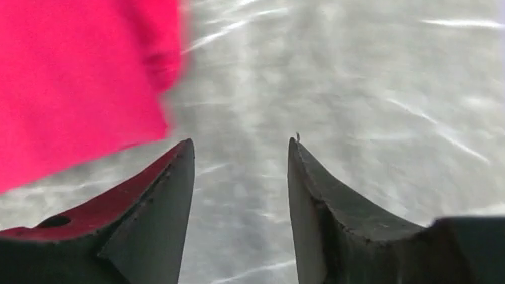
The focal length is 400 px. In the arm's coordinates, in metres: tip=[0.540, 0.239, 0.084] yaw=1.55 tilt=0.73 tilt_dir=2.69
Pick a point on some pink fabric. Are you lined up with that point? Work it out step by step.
Pink fabric: at (52, 23)
Going straight down, the gripper lands at: (201, 110)
Gap right in the picture ≈ -0.066 m
Gap up in the picture ≈ 0.048 m
Picture right, in the arm's axes = (cos(yaw), sin(yaw)) = (cos(1.55), sin(1.55)) = (0.021, 1.000)
Picture up, in the arm's axes = (-sin(yaw), cos(yaw)) = (-1.000, 0.021)
Move = gap right · picture right + gap up · picture up = -0.066 · (0.021, 1.000) + 0.048 · (-1.000, 0.021) = (-0.049, -0.065) m
Goal = tip + move = (0.540, 0.239) + (-0.049, -0.065) = (0.491, 0.174) m
Distance to move = √((-0.049)² + (-0.065)²) = 0.081 m
Lined up (within 0.02 m)? 0.081 ≥ 0.02, so no
